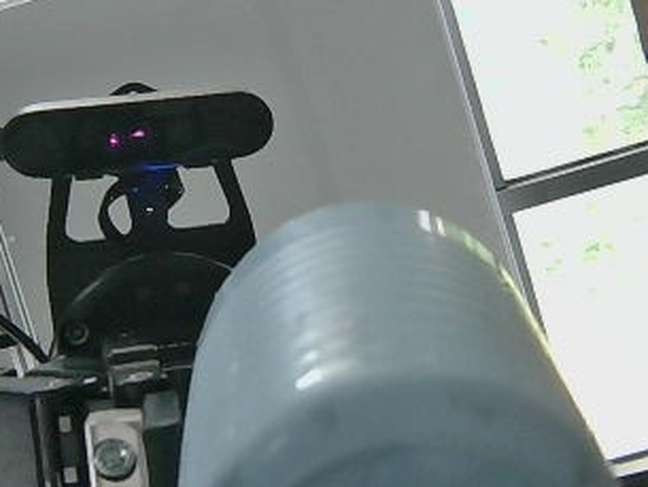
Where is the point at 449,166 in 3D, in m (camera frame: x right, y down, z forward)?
(0.318, -0.194, 2.488)

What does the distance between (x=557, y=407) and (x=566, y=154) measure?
248.1 cm

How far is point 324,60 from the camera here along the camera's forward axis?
246.5 centimetres

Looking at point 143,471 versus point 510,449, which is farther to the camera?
point 143,471

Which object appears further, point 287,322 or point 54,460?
point 54,460

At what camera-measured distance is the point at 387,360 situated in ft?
0.40

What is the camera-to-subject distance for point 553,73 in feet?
8.19

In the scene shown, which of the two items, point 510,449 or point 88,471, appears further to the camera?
point 88,471

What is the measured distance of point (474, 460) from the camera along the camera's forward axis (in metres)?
0.12

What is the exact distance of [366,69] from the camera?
8.082 ft

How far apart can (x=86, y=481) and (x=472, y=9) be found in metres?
2.39

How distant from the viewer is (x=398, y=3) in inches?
95.94

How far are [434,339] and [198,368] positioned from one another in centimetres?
4.6

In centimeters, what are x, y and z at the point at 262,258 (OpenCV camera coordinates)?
(-1.0, 0.2, 16.3)

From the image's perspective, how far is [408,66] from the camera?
2.46 meters

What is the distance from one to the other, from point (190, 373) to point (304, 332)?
11.0 cm

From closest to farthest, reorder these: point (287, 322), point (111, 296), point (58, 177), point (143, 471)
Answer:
point (287, 322)
point (143, 471)
point (111, 296)
point (58, 177)

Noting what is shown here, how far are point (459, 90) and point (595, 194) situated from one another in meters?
0.45

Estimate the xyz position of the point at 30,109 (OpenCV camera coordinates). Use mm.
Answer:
(-93, -42, 310)

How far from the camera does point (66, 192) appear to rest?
333mm

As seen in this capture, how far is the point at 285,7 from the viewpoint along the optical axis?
2.45 meters

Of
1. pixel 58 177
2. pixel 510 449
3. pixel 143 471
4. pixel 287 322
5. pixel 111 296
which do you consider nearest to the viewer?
pixel 510 449
